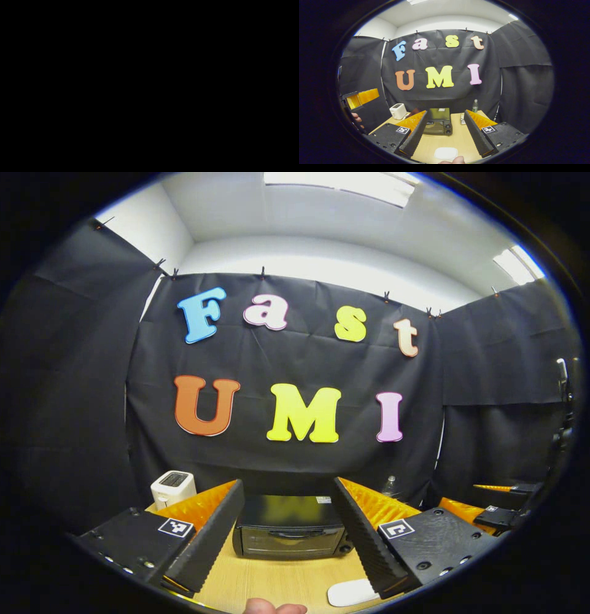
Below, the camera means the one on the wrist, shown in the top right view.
Could you work out the distance between the bottle at (475, 106) and the surface at (431, 71), in centimetres?
~70.0 centimetres
Could you work out the distance between the surface at (410, 120) and the surface at (441, 104), in centimetres?
~83.7 centimetres
Could you work out the distance between the surface at (461, 99) and the surface at (444, 60), in centimetres?
~61.6 centimetres
Could you work out the distance between the surface at (428, 68) and the surface at (408, 61), in centimetres?
~31.3 centimetres
the depth at the bottle at (475, 106), in centimetres?
~69.6 centimetres
